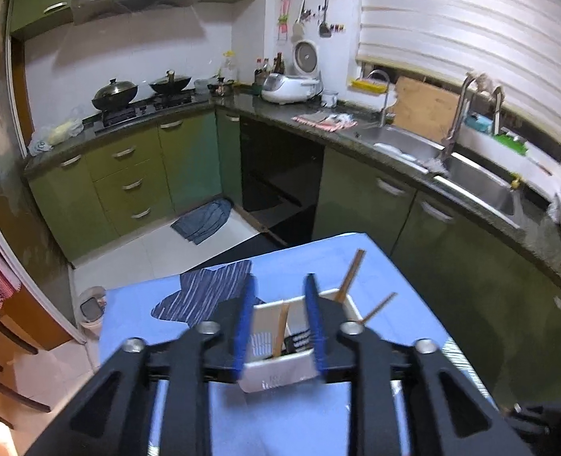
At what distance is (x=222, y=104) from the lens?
1.311m

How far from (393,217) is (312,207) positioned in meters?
0.410

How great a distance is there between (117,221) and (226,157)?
2.763 feet

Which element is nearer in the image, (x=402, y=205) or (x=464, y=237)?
(x=464, y=237)

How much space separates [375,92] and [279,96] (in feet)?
1.774

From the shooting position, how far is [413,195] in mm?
705

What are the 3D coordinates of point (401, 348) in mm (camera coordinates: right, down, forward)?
(40, 40, 67)

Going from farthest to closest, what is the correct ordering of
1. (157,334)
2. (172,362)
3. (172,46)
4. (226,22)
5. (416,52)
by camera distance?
(226,22), (172,46), (416,52), (157,334), (172,362)

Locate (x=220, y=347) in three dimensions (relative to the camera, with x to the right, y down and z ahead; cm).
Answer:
(-2.0, 4.0, 7.4)

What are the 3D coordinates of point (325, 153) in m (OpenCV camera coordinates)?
(0.176, -0.288, 0.919)

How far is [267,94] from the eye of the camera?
1263mm

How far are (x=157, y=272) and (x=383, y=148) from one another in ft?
4.384

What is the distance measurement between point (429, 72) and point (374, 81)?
0.348m

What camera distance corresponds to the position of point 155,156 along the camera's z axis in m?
1.296

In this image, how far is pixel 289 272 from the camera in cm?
47.6

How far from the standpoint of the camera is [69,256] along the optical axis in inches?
45.89

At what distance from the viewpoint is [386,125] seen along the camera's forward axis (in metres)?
1.082

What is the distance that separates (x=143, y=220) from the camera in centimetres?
147.2

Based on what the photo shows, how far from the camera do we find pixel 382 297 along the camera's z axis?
431 millimetres

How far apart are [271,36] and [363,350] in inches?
76.16

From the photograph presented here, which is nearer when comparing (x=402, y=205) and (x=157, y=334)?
(x=157, y=334)

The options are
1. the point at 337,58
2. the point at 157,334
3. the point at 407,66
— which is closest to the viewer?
the point at 157,334

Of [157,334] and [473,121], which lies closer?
[157,334]
